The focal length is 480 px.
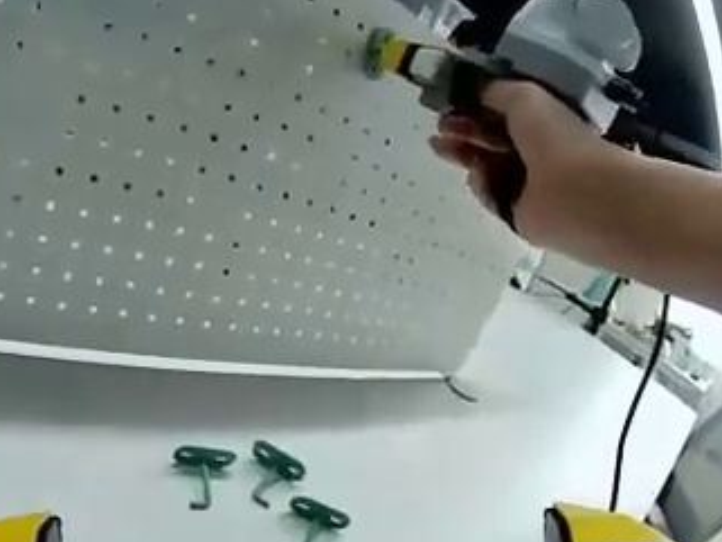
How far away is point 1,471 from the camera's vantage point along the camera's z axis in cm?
20.2

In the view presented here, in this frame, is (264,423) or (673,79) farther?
(673,79)

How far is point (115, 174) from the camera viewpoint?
11.63 inches

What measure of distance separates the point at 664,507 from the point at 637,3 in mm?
3039

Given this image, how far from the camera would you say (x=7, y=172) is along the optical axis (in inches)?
9.70

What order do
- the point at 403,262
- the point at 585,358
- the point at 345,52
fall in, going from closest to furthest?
the point at 345,52 → the point at 403,262 → the point at 585,358

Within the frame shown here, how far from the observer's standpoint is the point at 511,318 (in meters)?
1.348

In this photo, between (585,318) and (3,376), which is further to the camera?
(585,318)

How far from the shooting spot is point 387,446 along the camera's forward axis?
0.441 meters

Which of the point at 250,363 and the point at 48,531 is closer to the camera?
the point at 48,531

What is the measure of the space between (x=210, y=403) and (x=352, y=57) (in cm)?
31.1

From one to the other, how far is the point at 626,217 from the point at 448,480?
322 millimetres

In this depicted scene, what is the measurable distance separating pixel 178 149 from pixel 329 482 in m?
0.280

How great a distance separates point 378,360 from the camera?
22.31 inches

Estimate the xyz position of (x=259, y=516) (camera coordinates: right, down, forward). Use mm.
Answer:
(-64, 165, 284)

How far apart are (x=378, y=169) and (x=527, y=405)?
1.641 feet

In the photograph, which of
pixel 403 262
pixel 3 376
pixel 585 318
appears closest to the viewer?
pixel 3 376

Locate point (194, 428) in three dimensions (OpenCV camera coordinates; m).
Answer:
(-0.127, 0.122, 0.338)

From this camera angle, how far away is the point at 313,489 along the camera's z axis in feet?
1.105

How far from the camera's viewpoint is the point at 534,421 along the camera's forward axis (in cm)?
67.5

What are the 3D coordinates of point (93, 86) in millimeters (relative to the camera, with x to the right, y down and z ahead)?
(-170, -124, 259)

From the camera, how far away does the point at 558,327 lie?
1.664 meters

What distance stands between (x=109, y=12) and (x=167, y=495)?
12.47 inches
